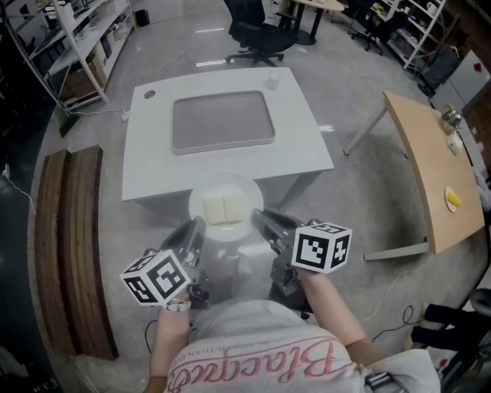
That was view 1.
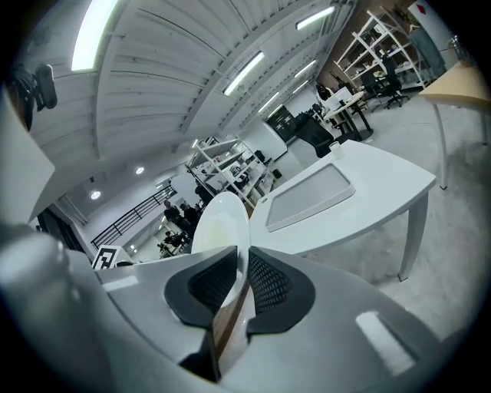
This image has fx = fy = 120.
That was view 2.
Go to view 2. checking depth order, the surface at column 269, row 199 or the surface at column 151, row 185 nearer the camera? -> The surface at column 269, row 199.
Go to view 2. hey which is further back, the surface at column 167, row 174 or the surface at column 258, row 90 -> The surface at column 167, row 174.
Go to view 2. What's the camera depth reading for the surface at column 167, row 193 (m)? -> Approximately 6.44 metres.
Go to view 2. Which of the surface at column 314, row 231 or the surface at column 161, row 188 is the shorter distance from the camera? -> The surface at column 314, row 231.
